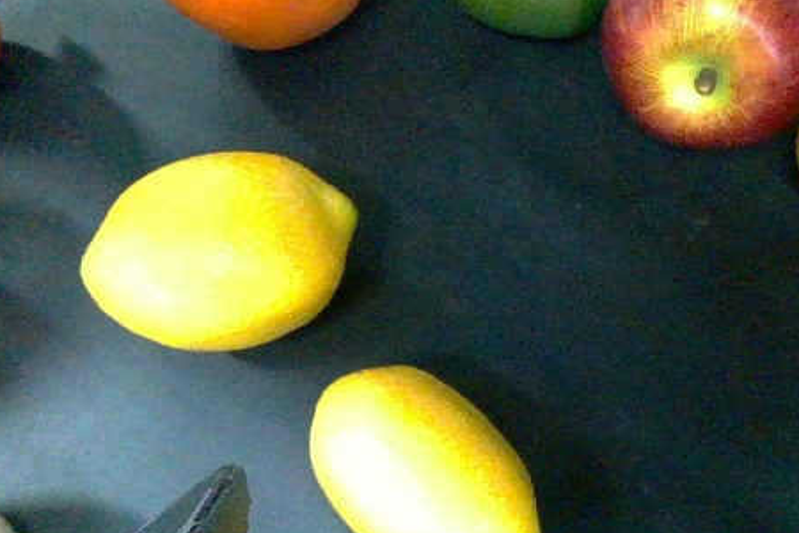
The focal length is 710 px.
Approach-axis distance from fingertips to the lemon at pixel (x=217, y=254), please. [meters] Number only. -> 0.12
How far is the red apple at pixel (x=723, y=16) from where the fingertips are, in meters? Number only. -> 0.19
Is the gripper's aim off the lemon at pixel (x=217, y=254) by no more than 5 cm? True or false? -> false
